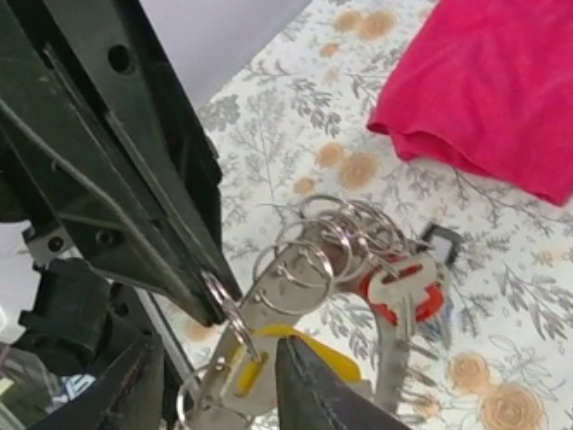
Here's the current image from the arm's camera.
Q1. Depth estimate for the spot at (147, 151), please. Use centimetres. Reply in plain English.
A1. Somewhere near 19.3 centimetres.

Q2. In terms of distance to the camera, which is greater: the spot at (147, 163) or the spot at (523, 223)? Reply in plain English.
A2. My answer is the spot at (523, 223).

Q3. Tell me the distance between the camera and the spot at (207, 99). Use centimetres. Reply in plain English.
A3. I'd estimate 83.3 centimetres.

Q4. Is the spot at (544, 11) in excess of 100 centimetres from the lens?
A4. No.

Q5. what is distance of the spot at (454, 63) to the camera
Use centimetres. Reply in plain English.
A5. 60.7 centimetres.

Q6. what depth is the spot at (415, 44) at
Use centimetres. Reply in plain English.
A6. 65.8 centimetres from the camera.

